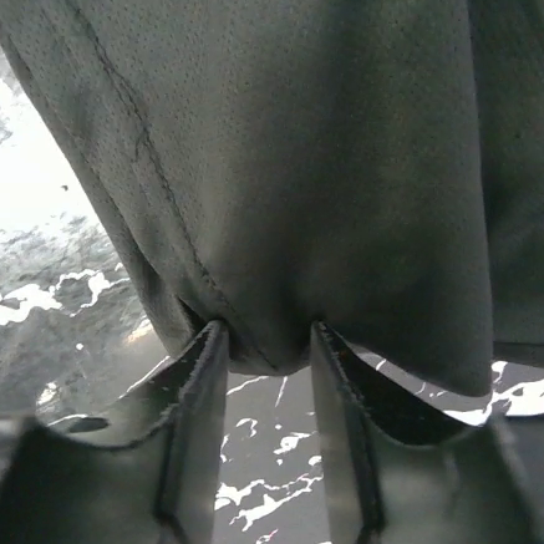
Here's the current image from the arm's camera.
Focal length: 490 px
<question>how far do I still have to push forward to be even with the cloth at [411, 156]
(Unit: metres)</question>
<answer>0.011 meters in the pointing direction.</answer>
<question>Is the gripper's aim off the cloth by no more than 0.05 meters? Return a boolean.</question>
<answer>false</answer>
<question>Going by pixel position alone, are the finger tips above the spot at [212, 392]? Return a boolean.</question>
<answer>True.</answer>
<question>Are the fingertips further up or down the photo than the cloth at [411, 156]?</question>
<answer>In the photo, the fingertips appear further down.</answer>
